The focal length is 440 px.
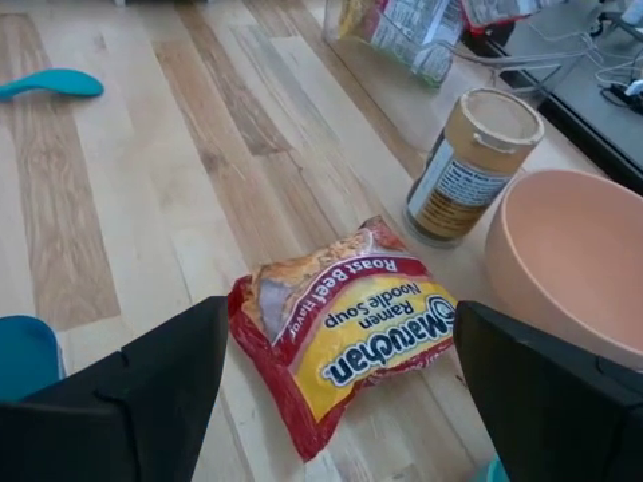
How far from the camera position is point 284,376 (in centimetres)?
23.7

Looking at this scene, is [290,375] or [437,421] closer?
[290,375]

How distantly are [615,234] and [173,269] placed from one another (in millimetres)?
328

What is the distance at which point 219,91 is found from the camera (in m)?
0.421

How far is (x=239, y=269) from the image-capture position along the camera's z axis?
303 mm

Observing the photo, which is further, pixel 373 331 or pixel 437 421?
pixel 437 421

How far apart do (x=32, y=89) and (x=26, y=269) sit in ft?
0.586

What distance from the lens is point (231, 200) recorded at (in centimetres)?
34.1

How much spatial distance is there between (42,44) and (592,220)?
0.516 metres

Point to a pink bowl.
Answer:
(599,268)

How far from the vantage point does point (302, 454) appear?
0.208 m

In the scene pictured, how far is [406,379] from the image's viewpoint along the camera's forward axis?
0.282 m

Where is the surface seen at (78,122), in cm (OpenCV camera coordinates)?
(-20.5, -10.0, 35.6)

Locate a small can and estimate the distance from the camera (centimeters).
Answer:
[465,164], 29.1 centimeters

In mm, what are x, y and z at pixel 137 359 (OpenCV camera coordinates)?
(-30, 19, 70)

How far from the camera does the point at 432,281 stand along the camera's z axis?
0.905 feet

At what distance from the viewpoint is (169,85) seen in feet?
1.352

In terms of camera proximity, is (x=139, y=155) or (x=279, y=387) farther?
(x=139, y=155)

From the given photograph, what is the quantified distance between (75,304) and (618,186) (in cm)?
38.6
